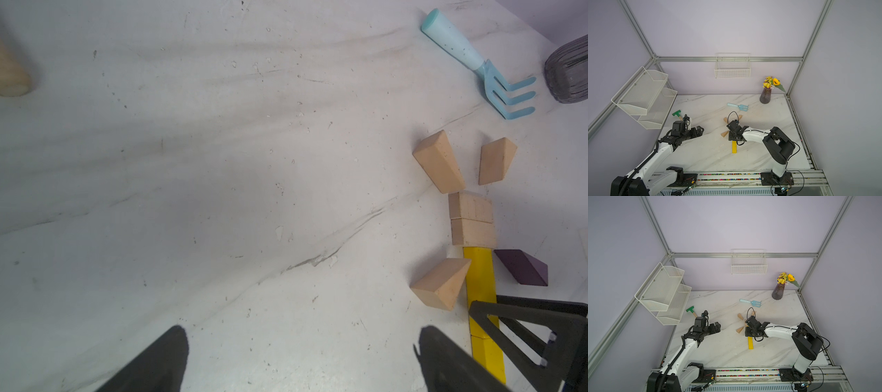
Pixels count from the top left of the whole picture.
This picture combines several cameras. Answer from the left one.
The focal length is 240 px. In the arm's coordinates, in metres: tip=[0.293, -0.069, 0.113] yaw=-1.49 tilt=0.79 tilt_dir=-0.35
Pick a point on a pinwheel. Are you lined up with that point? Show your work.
Pinwheel: pixel (473, 220)
Spot straight below the gripper: (256, 304)
Error right in the image ~ 0.246 m
Error up in the image ~ 0.074 m
Image right, in the arm's axes = (cos(yaw), sin(yaw)) = (cos(-1.49), sin(-1.49)) = (0.081, -0.997)
Image up, in the arm's axes = (-sin(yaw), cos(yaw)) = (0.997, 0.081)
Move = error right * image right + error up * image up = 0.246 * (0.081, -0.997) + 0.074 * (0.997, 0.081) = (0.094, -0.239) m
New position = tip + move = (0.293, -0.069) + (0.094, -0.239) = (0.387, -0.308) m
Length of the move = sqrt(0.094**2 + (-0.239)**2) = 0.257 m
Lined up (within 0.02 m)? 0.257 >= 0.02, so no
